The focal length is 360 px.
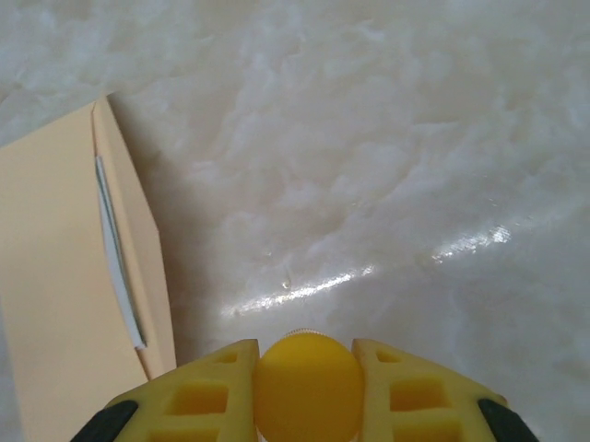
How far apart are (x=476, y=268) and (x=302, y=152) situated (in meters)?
0.106

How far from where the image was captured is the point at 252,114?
0.209 m

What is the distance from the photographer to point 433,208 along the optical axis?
181 mm

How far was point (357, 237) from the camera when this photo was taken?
0.189 m

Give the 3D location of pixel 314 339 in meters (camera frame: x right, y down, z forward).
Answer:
(0.005, 0.026, 0.084)

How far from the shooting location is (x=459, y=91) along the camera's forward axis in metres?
0.182

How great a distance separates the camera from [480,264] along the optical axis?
6.83 inches

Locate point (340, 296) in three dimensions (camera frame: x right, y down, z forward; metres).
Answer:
(0.024, 0.037, 0.189)

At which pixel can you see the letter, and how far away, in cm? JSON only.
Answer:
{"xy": [118, 258], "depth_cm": 22.2}

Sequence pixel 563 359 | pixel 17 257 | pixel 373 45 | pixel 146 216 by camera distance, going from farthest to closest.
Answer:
pixel 17 257 → pixel 146 216 → pixel 373 45 → pixel 563 359

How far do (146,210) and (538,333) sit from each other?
21.9cm

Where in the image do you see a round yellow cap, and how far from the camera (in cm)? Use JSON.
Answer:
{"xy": [309, 382], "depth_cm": 7.9}

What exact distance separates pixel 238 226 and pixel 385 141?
0.304 feet

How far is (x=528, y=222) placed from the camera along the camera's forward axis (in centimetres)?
17.0

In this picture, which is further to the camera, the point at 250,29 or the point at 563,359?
the point at 250,29

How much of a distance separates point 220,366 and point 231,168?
0.149 m

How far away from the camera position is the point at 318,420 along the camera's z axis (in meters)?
0.076

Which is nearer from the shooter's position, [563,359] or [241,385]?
[241,385]

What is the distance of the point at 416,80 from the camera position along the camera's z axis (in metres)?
0.188
